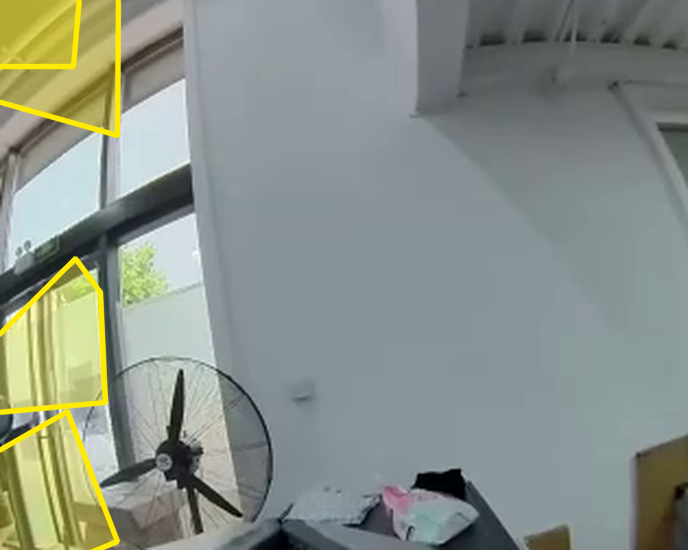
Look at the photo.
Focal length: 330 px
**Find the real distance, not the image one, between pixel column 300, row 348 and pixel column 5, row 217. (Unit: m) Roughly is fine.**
Roughly 4.7 meters.

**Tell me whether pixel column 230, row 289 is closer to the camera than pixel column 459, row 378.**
No

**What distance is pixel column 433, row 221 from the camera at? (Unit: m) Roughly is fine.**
I'd estimate 1.8 meters.

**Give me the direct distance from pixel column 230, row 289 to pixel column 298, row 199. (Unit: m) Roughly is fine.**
The distance is about 0.6 meters.

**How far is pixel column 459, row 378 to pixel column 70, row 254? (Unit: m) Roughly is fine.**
Estimated: 3.4 meters.

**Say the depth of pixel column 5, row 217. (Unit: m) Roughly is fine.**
Its depth is about 3.2 meters.

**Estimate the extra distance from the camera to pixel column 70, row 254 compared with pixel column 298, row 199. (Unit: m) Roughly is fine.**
Roughly 0.7 meters farther from the camera.

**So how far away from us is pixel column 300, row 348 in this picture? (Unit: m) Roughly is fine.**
Roughly 1.7 meters.

